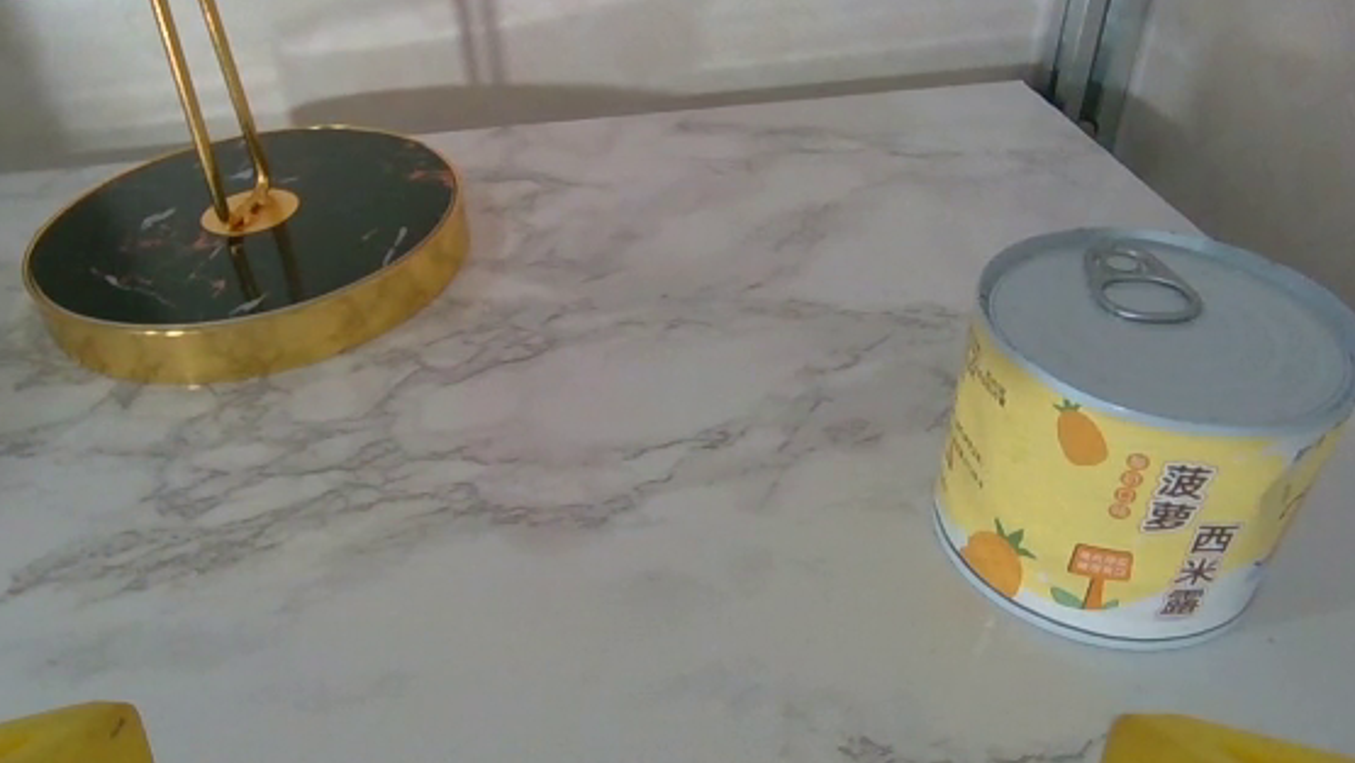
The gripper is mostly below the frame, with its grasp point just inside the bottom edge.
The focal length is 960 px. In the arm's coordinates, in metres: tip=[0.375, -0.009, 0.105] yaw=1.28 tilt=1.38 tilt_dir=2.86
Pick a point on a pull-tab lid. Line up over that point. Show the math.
Pull-tab lid: pixel (1175, 340)
Going straight down, the gripper lands: below the image
Error right in the image ≈ 0.110 m
Error up in the image ≈ 0.110 m
Image right, in the arm's axes = (cos(yaw), sin(yaw)) = (cos(1.28), sin(1.28)) = (0.287, 0.958)
Image up, in the arm's axes = (-sin(yaw), cos(yaw)) = (-0.958, 0.287)
Move = error right × image right + error up × image up = 0.110 × (0.287, 0.958) + 0.110 × (-0.958, 0.287) = (-0.074, 0.137) m
New position = tip + move = (0.375, -0.009) + (-0.074, 0.137) = (0.301, 0.128) m
Length of the move = √((-0.074)² + 0.137²) = 0.156 m
Already lined up (within 0.02 m)? 0.156 ≥ 0.02, so no
